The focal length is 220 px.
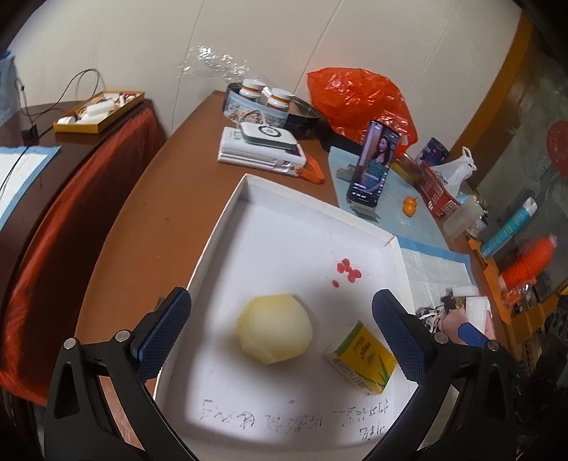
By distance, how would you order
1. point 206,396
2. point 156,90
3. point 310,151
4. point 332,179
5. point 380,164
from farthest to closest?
point 156,90, point 310,151, point 332,179, point 380,164, point 206,396

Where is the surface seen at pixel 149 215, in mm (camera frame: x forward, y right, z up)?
(225, -155, 19)

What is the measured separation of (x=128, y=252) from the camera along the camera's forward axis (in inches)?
7.31

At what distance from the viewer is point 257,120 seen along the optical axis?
438 mm

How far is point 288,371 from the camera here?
0.173 metres

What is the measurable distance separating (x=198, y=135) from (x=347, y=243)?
331 mm

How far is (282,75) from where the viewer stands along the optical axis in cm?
57.9

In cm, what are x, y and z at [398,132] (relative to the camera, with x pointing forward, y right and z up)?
(48.3, 31.5, 26.8)

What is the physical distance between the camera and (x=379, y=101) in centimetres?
44.2

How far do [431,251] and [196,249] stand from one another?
19.33 inches

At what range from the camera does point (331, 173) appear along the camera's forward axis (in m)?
0.457

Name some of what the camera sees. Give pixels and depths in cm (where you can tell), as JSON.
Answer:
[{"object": "white tray", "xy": [284, 248], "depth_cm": 26.9}, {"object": "pale yellow sponge", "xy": [275, 333], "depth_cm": 16.8}, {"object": "side table", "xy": [53, 142]}, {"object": "yellow tissue pack", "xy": [360, 355], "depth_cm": 17.7}]

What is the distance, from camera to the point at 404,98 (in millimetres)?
619

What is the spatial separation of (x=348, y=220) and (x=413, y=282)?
0.175 metres

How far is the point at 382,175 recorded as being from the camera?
38.0 cm

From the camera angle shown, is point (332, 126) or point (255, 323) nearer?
point (255, 323)

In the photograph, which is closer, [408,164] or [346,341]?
[346,341]

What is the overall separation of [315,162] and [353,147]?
0.156m
